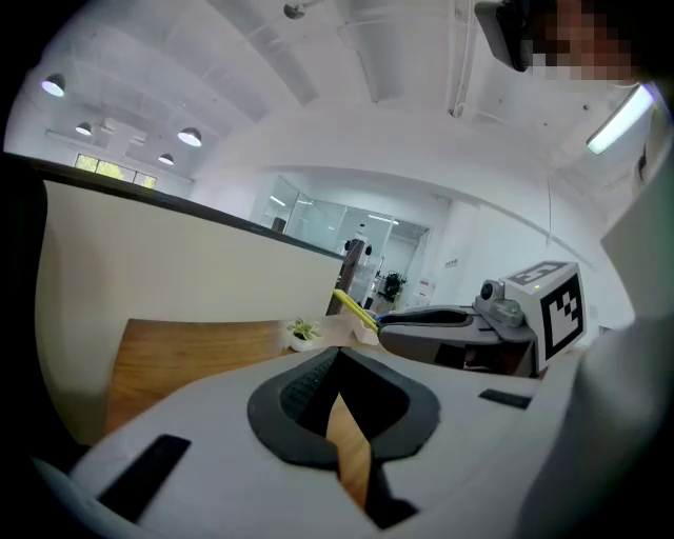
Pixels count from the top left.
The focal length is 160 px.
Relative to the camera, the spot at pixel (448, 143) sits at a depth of 1.48m.
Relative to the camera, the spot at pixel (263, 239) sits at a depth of 0.54m.
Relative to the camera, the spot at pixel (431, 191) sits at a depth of 1.69m.
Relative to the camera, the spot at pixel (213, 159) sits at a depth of 3.47m.
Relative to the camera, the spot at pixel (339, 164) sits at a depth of 1.97m.
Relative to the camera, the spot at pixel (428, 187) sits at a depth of 1.66m.
